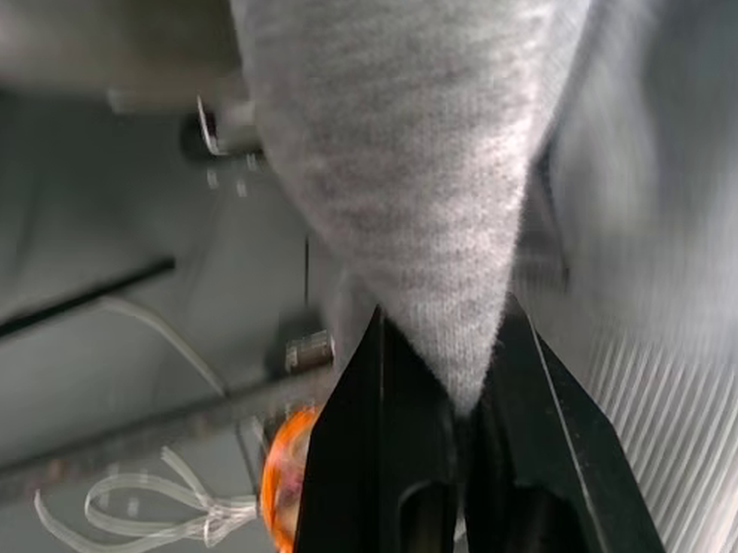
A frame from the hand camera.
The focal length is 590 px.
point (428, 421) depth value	2.5 inches
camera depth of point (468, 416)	2.7 inches
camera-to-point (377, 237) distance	2.5 inches
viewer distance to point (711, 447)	3.8 inches
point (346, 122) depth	2.3 inches
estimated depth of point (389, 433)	2.5 inches
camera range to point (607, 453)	2.5 inches
